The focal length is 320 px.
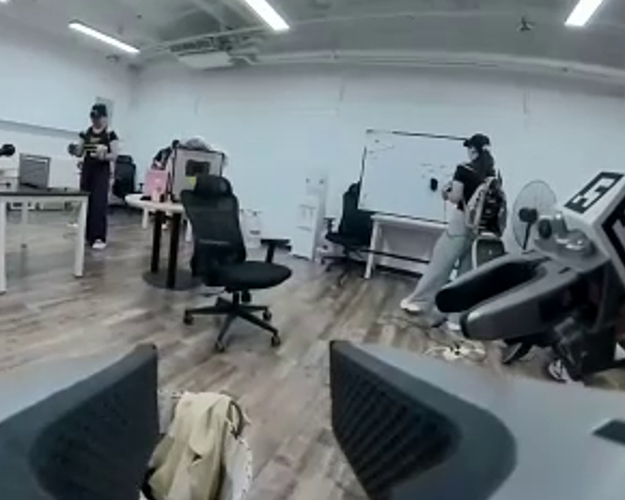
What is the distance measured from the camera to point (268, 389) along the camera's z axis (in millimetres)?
1645

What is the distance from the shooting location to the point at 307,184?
176.73 inches

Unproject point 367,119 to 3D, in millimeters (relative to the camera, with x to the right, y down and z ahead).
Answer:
(793, -1739, 4225)

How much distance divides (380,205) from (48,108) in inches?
207.28

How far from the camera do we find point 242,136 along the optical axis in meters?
4.753

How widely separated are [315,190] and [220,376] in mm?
3217

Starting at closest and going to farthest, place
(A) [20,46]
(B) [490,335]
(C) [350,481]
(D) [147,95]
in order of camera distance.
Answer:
(B) [490,335] → (C) [350,481] → (A) [20,46] → (D) [147,95]

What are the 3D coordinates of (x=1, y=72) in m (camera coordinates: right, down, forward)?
(-4.435, -2.471, 2.854)

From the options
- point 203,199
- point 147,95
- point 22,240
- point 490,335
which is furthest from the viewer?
point 147,95

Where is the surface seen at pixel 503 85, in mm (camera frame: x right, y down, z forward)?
(2537, -1978, 3685)

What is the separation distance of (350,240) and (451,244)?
4.613ft

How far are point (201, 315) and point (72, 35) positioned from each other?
5171 mm

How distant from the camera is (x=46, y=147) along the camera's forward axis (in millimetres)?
3997

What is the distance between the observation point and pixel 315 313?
2755 millimetres

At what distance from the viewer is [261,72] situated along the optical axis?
4.550 m

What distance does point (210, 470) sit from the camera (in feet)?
2.572

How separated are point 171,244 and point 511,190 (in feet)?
12.883

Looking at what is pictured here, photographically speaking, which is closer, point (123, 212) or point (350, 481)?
point (350, 481)

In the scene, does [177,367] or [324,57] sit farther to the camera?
[324,57]

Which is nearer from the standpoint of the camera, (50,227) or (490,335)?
(490,335)

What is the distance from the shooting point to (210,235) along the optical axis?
2166mm

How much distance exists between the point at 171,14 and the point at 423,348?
16.902 ft

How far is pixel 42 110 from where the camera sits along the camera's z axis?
369.8cm
